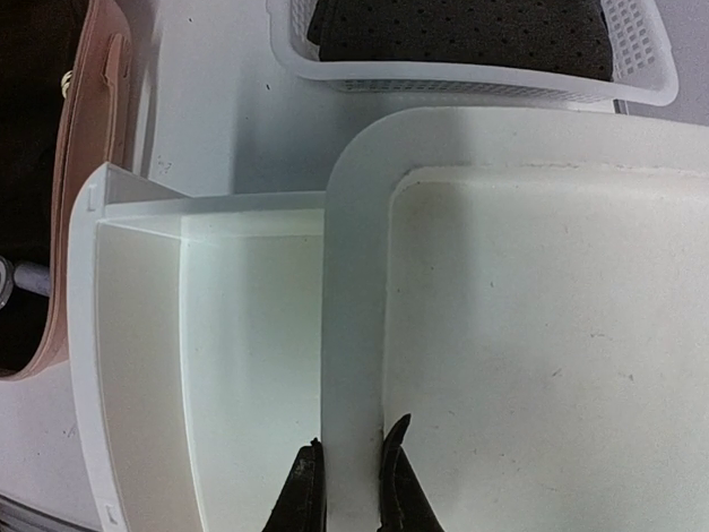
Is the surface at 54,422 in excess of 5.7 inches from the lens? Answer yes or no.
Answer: Yes.
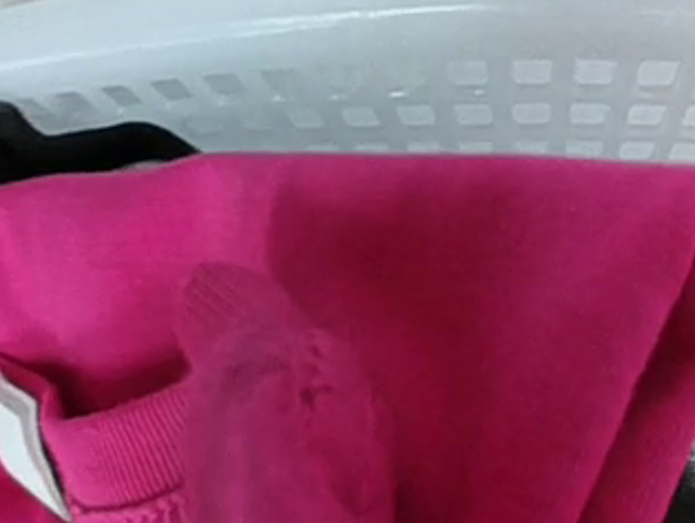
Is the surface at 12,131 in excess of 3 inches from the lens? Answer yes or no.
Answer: Yes.
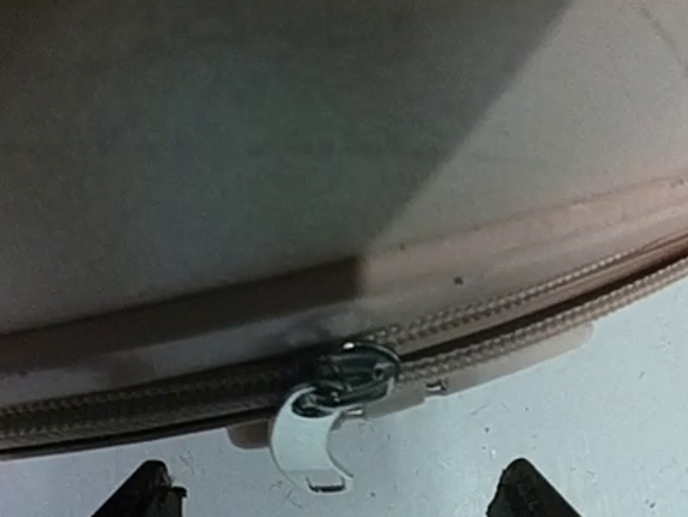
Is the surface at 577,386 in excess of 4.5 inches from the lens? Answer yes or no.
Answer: Yes.
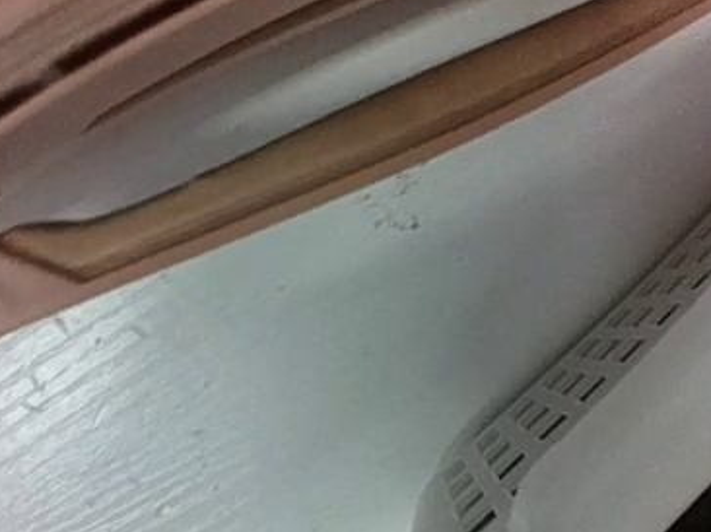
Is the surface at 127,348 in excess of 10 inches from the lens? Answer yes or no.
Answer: No.
